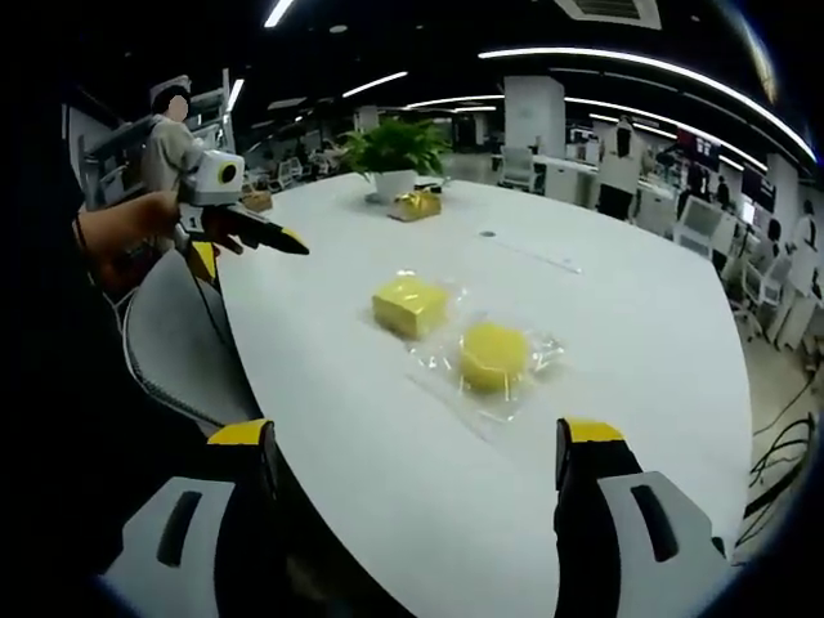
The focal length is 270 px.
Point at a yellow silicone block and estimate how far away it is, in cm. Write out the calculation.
Location: (407, 305)
Edges: (379, 291), (441, 322)
Span in the image = sqrt((441 - 379)^2 + (322 - 291)^2) = 69 px
Actual span ≈ 9.5 cm
Distance = focal length * actual span / span in the image = 270 * 9.5 / 69 = 37.2 cm
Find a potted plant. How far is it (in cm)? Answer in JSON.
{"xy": [399, 151], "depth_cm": 77.9}
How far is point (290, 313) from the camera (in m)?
0.423
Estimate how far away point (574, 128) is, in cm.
396.0
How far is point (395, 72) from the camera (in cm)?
355.8
